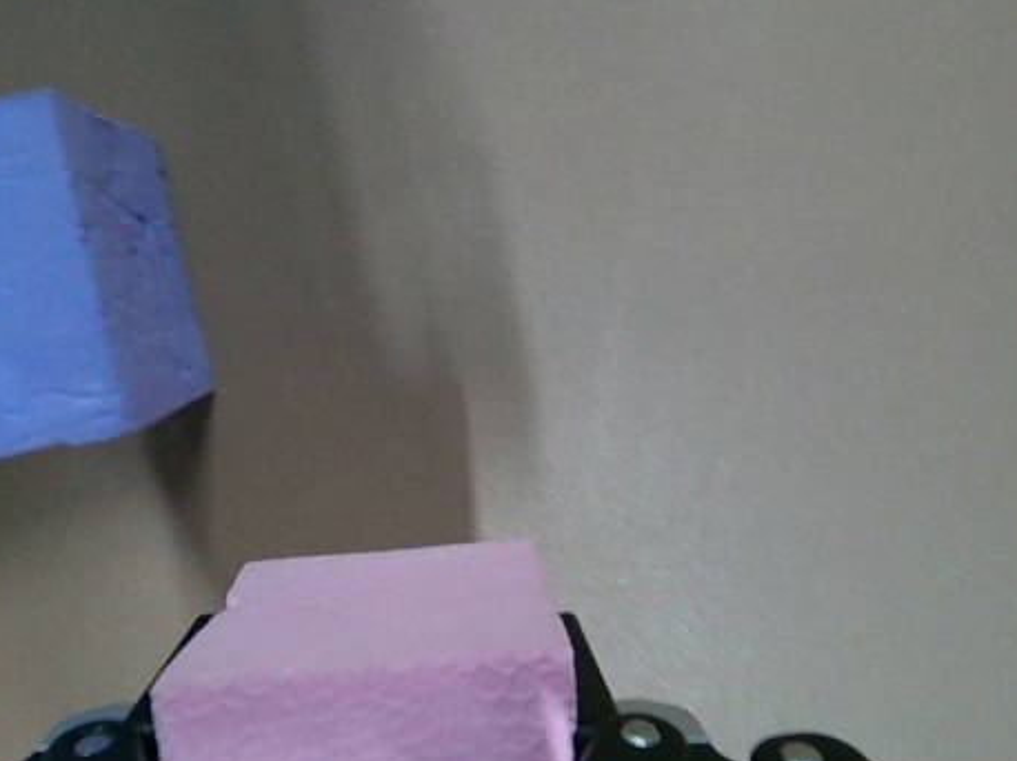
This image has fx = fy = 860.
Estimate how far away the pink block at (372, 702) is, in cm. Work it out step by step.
True size ≈ 5.8 cm
Edge pixels: (154, 702), (574, 702)
Size in the image = 574 - 154 = 420 px
Distance = focal length · true size / size in the image = 860 · 5.8 / 420 = 11.9 cm
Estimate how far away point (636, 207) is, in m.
0.210
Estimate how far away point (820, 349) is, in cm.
21.5
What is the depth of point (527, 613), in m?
0.135
